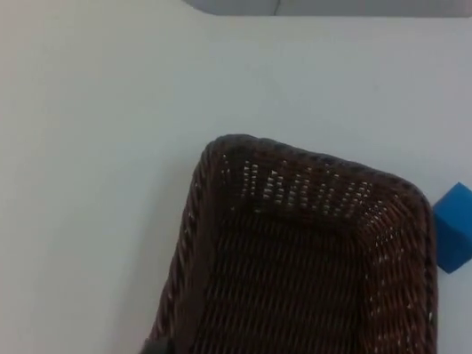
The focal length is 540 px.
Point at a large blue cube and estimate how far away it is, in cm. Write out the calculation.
Location: (453, 226)
Endpoints: (452, 186), (452, 271)
Apparent size = 271 − 186 = 85 px
Real size ≈ 7.5 cm
Depth = focal length × real size / apparent size = 540 × 7.5 / 85 = 47.6 cm
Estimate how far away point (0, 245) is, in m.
0.436
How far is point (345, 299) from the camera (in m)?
0.456
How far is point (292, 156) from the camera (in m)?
0.452
